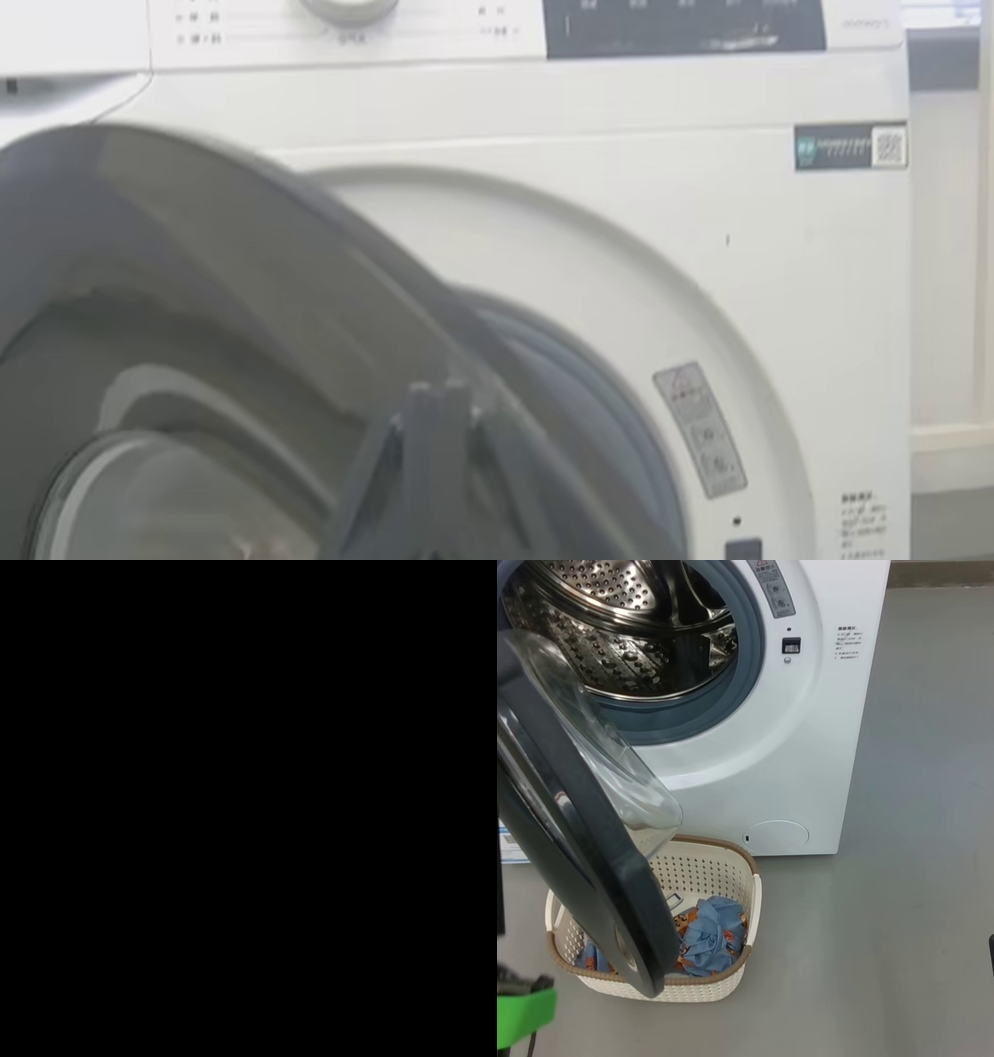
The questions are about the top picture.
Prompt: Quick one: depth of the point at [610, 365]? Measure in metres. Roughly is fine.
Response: Approximately 0.49 m

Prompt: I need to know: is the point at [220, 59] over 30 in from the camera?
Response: No

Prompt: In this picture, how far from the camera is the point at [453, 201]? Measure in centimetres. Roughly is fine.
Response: Approximately 46 cm

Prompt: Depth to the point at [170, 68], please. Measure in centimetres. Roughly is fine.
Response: Approximately 43 cm

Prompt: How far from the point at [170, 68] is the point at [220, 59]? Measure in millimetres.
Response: Approximately 24 mm

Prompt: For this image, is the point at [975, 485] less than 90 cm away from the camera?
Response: No

